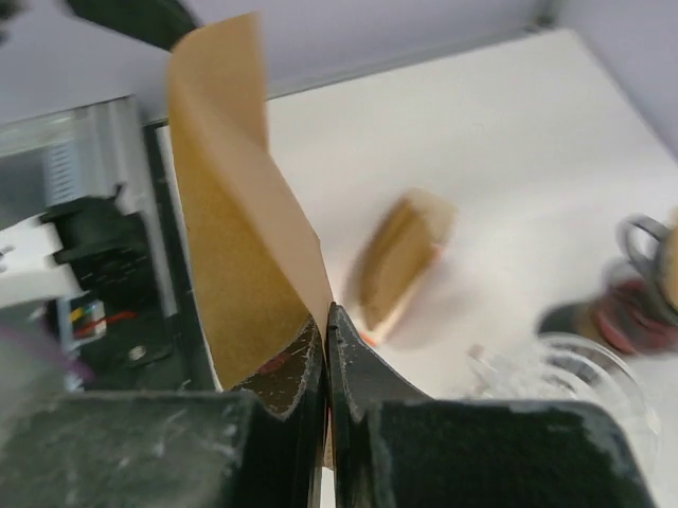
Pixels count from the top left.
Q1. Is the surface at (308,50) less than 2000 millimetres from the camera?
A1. Yes.

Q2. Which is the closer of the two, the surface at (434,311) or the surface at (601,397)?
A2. surface at (601,397)

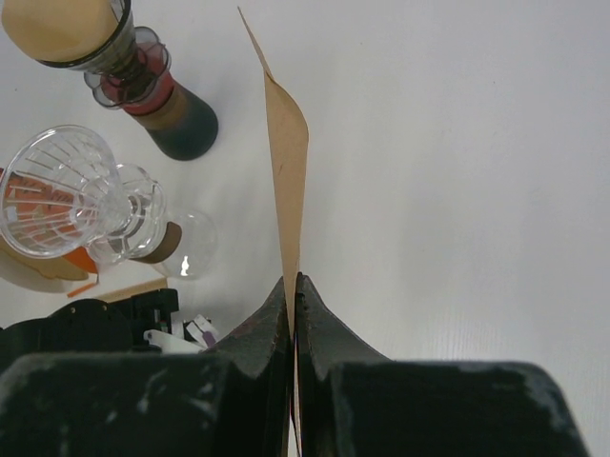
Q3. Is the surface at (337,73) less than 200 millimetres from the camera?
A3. No.

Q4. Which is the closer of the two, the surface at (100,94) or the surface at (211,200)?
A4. surface at (100,94)

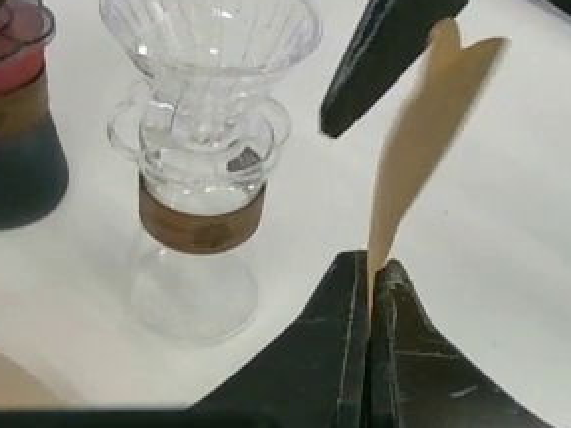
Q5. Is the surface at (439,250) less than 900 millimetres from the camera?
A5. Yes.

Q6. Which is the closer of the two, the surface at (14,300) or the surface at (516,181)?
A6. surface at (14,300)

